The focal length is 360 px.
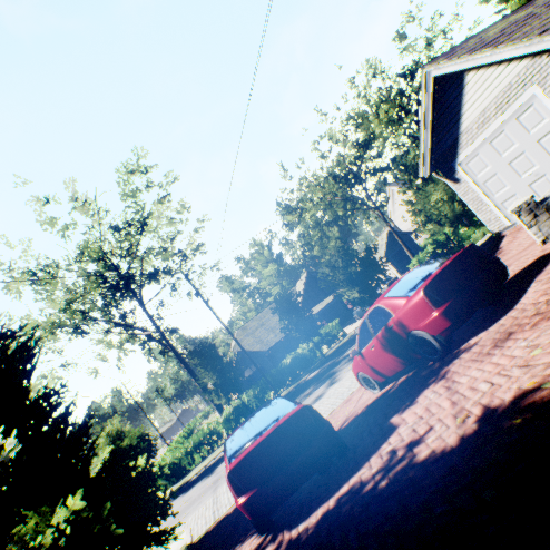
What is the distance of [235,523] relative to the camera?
27.4 ft

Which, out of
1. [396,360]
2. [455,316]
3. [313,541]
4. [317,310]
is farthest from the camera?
[317,310]

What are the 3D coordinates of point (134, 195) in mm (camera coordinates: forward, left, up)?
(27768, 10709, 5936)

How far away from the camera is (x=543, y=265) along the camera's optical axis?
5803mm

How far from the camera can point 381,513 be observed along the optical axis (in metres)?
3.25

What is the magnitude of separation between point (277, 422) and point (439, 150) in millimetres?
11999

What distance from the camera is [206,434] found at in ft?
86.9

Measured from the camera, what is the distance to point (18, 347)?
36.1ft

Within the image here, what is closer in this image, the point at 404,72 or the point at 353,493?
the point at 353,493

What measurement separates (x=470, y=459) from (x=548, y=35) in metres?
10.4

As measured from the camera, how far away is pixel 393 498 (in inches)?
131

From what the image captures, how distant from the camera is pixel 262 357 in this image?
3816 cm

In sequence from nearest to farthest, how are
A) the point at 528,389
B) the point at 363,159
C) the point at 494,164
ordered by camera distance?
the point at 528,389 → the point at 494,164 → the point at 363,159

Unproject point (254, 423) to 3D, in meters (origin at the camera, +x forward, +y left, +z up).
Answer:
(6.03, 0.36, -2.61)

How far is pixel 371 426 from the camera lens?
19.7ft

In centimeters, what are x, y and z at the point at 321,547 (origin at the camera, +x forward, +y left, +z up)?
(359, -50, -292)

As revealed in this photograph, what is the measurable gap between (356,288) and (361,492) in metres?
14.7

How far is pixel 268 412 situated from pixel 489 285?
4301 mm

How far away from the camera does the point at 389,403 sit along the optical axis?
6.43m

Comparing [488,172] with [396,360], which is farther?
[488,172]

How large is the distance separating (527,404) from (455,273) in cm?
338

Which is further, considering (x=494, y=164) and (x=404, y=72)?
(x=404, y=72)

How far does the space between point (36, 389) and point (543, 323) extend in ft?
47.0
